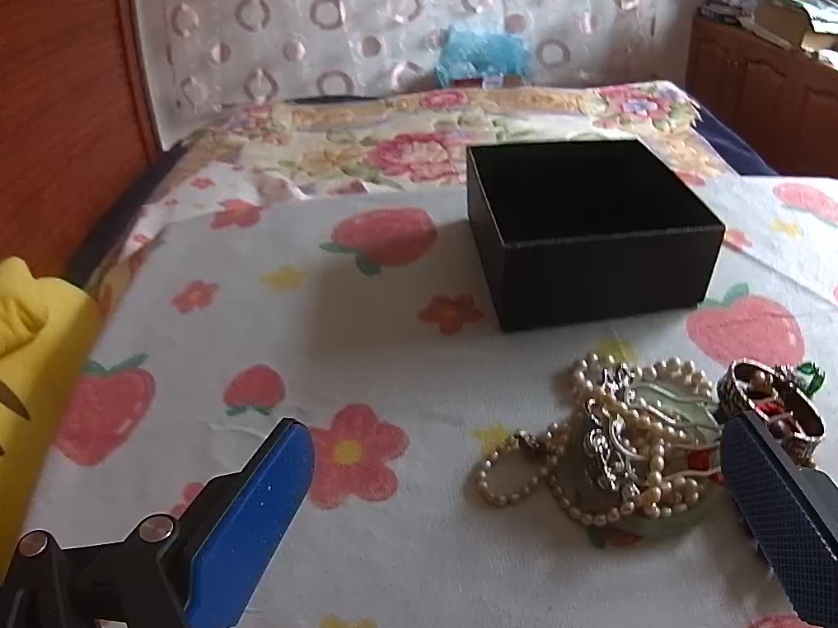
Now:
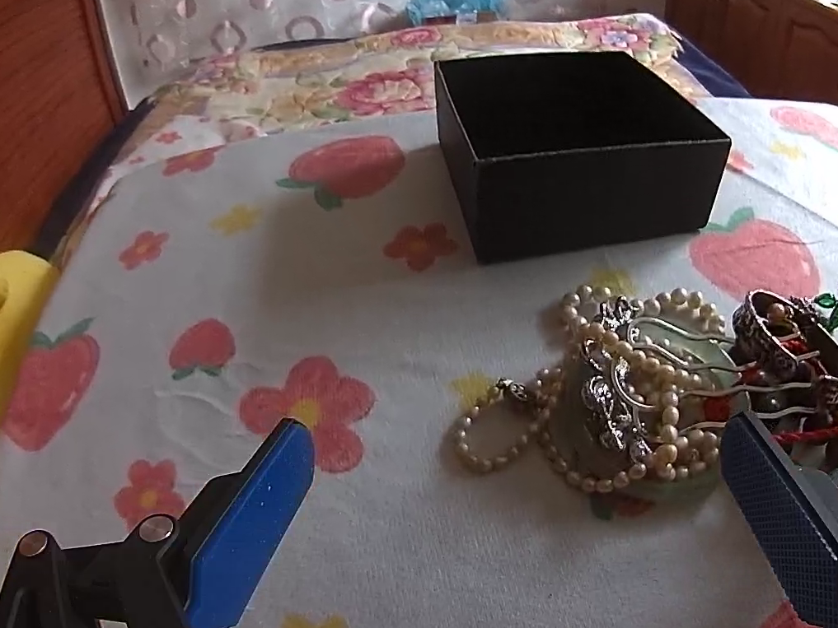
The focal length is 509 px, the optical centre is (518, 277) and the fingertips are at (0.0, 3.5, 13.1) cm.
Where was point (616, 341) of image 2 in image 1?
[615, 401]
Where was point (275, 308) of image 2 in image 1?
[321, 360]
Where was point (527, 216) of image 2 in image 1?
[544, 294]
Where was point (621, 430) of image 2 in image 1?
[615, 474]
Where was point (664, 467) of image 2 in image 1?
[650, 506]
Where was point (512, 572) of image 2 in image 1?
[519, 588]
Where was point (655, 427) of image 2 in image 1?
[644, 473]
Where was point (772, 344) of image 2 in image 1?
[748, 407]
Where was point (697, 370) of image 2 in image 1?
[684, 428]
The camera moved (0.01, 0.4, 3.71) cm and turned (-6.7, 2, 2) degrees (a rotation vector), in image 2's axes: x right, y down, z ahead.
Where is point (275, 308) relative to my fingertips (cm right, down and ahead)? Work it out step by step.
Match in image 1: (321, 360)
Lens distortion: too large to triangulate
Depth ≈ 21.6 cm
Right of the camera ≈ -11.3 cm
Down from the camera ≈ 1.4 cm
From the fingertips = (right, down, depth) - fingertips = (-11.3, 1.4, 21.6) - (0.0, 3.5, 13.1) = (-11.3, -2.1, 8.5) cm
Would the fingertips close on that exact spot? no
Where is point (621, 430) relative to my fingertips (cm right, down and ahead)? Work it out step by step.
Match in image 1: (615, 474)
Lens distortion: too large to triangulate
Depth ≈ 15.9 cm
Right of the camera ≈ 3.4 cm
Down from the camera ≈ 5.0 cm
From the fingertips = (right, down, depth) - fingertips = (3.4, 5.0, 15.9) - (0.0, 3.5, 13.1) = (3.4, 1.5, 2.8) cm
Would the fingertips close on that exact spot? no
